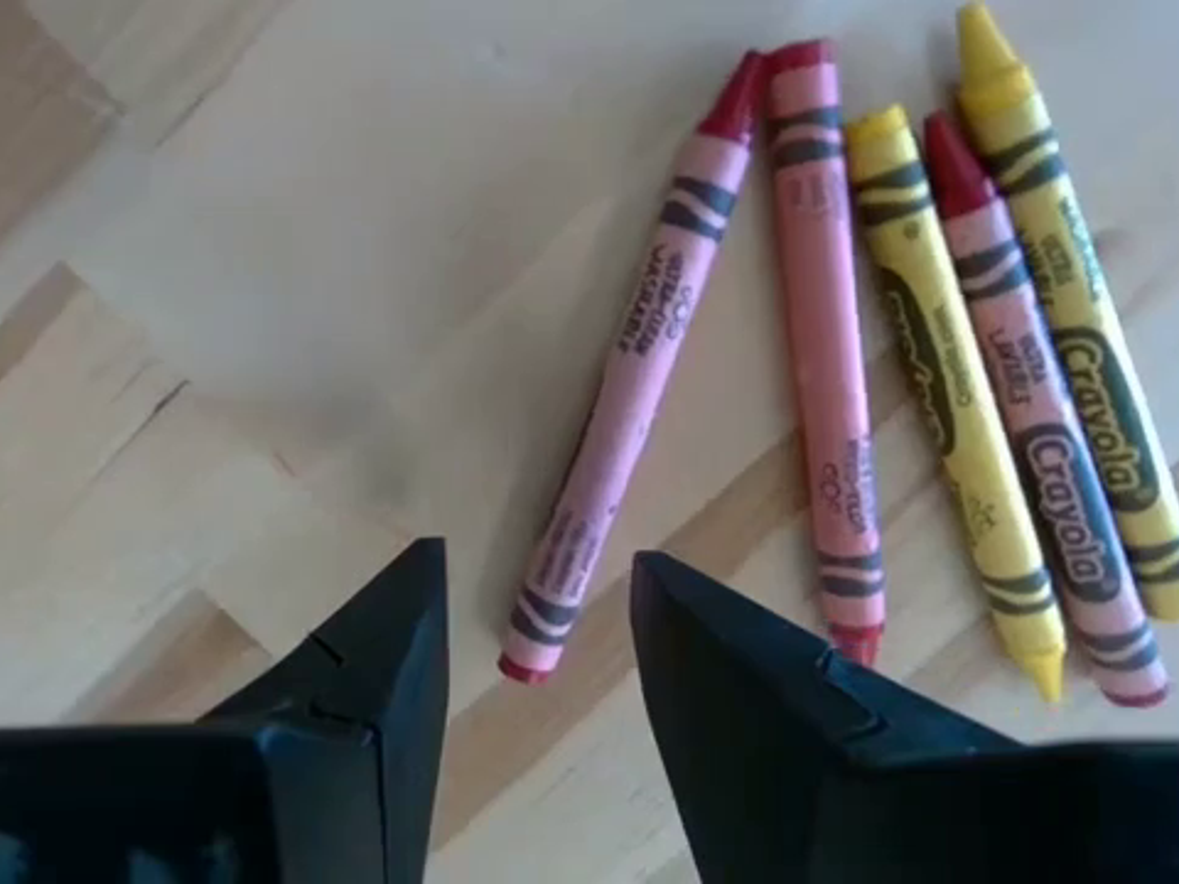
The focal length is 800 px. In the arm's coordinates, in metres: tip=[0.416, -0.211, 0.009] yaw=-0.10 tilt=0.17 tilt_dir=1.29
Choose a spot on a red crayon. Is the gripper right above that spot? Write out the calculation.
Red crayon: at (804, 74)
Where the gripper would land: (557, 561)
Gap right in the image ~ 0.030 m
Gap up in the image ~ 0.065 m
Image right, in the arm's axes = (cos(yaw), sin(yaw)) = (cos(-0.10), sin(-0.10)) = (0.995, -0.100)
Image up, in the arm's axes = (-sin(yaw), cos(yaw)) = (0.100, 0.995)
Move = gap right * image right + gap up * image up = 0.030 * (0.995, -0.100) + 0.065 * (0.100, 0.995) = (0.036, 0.062) m
Goal = tip + move = (0.416, -0.211) + (0.036, 0.062) = (0.452, -0.149) m
Distance to move = sqrt(0.036**2 + 0.062**2) = 0.072 m
Lined up (within 0.02 m)? 0.072 >= 0.02, so no
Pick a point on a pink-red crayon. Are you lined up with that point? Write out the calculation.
Pink-red crayon: at (711, 163)
Where the gripper would land: (557, 561)
Gap right in the image ~ 0.019 m
Gap up in the image ~ 0.055 m
Image right, in the arm's axes = (cos(yaw), sin(yaw)) = (cos(-0.10), sin(-0.10)) = (0.995, -0.100)
Image up, in the arm's axes = (-sin(yaw), cos(yaw)) = (0.100, 0.995)
Move = gap right * image right + gap up * image up = 0.019 * (0.995, -0.100) + 0.055 * (0.100, 0.995) = (0.024, 0.053) m
Goal = tip + move = (0.416, -0.211) + (0.024, 0.053) = (0.440, -0.158) m
Distance to move = sqrt(0.024**2 + 0.053**2) = 0.058 m
Lined up (within 0.02 m)? 0.058 >= 0.02, so no
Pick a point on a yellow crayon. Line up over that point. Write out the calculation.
Yellow crayon: at (1000, 99)
Where the gripper would land: (557, 561)
Gap right in the image ~ 0.056 m
Gap up in the image ~ 0.063 m
Image right, in the arm's axes = (cos(yaw), sin(yaw)) = (cos(-0.10), sin(-0.10)) = (0.995, -0.100)
Image up, in the arm's axes = (-sin(yaw), cos(yaw)) = (0.100, 0.995)
Move = gap right * image right + gap up * image up = 0.056 * (0.995, -0.100) + 0.063 * (0.100, 0.995) = (0.062, 0.057) m
Goal = tip + move = (0.416, -0.211) + (0.062, 0.057) = (0.478, -0.154) m
Distance to move = sqrt(0.062**2 + 0.057**2) = 0.084 m
Lined up before moving (within 0.02 m)? 0.084 >= 0.02, so no
